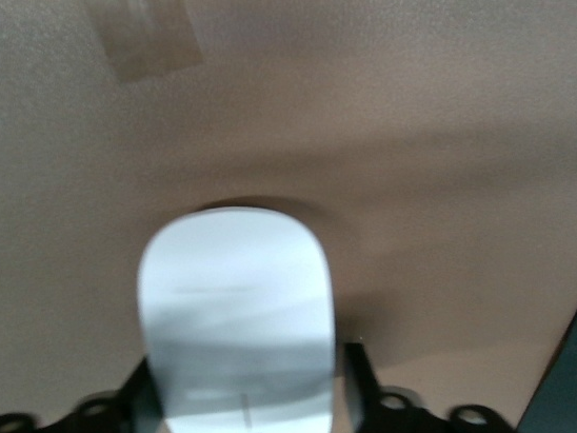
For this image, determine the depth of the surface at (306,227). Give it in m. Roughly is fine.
0.13
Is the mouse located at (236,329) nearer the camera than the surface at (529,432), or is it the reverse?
mouse located at (236,329)
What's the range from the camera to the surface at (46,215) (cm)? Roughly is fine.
12
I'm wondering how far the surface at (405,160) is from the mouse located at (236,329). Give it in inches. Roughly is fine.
3
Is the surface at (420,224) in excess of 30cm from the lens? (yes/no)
No
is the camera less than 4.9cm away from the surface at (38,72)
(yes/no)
No
